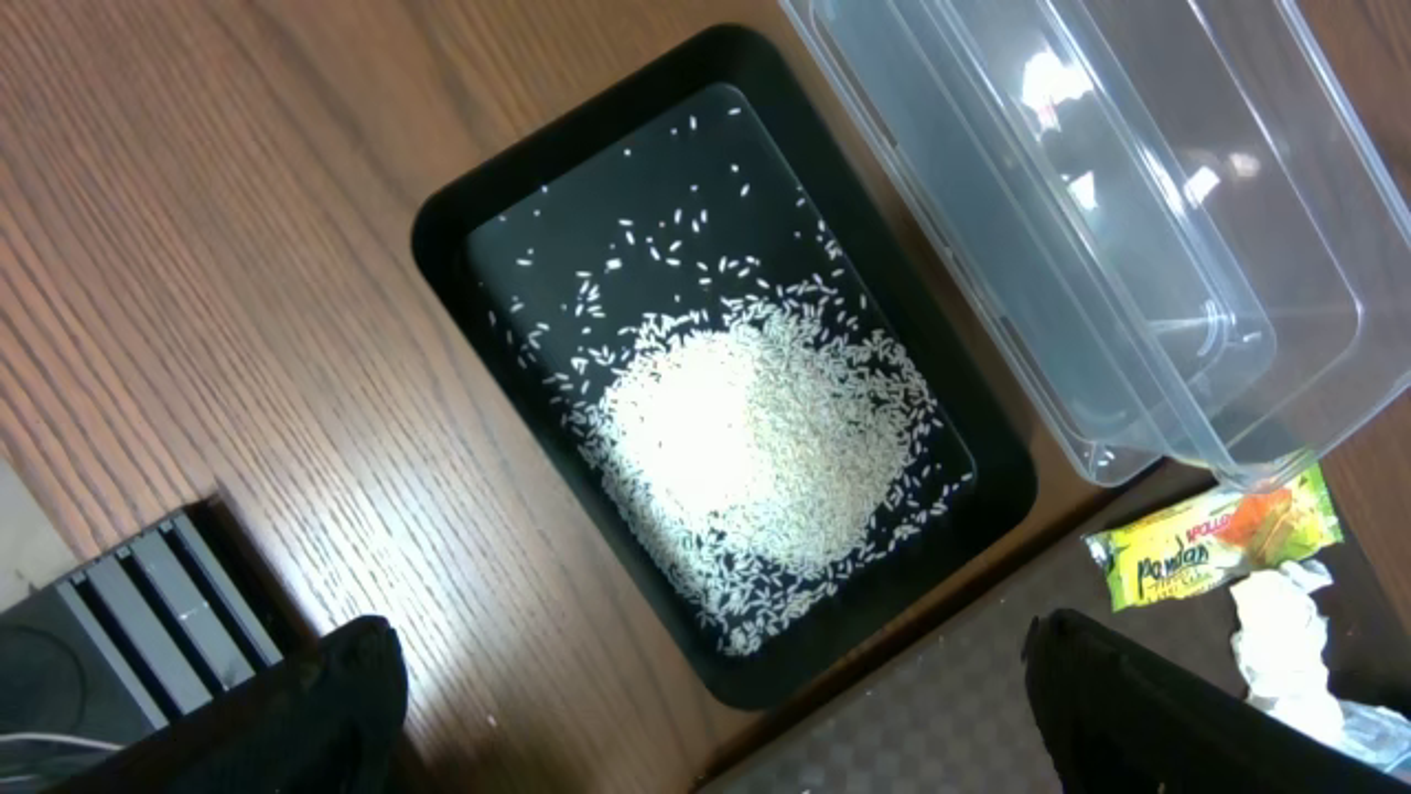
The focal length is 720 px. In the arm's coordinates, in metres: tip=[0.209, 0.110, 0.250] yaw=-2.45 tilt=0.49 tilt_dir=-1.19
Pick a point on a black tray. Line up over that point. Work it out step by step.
Black tray: pixel (481, 223)
Going straight down, the gripper lands at: (622, 473)
Gap right in the picture ≈ -0.068 m
Gap up in the picture ≈ 0.117 m
Picture right, in the arm's axes = (cos(yaw), sin(yaw)) = (cos(-2.45), sin(-2.45)) = (-0.770, -0.638)
Picture up, in the arm's axes = (-sin(yaw), cos(yaw)) = (0.638, -0.770)
Move = gap right × picture right + gap up × picture up = -0.068 × (-0.770, -0.638) + 0.117 × (0.638, -0.770) = (0.127, -0.047) m
Goal = tip + move = (0.209, 0.110) + (0.127, -0.047) = (0.336, 0.063) m
Distance to move = √(0.127² + (-0.047)²) = 0.135 m
Already lined up (within 0.02 m)? 0.135 ≥ 0.02, so no
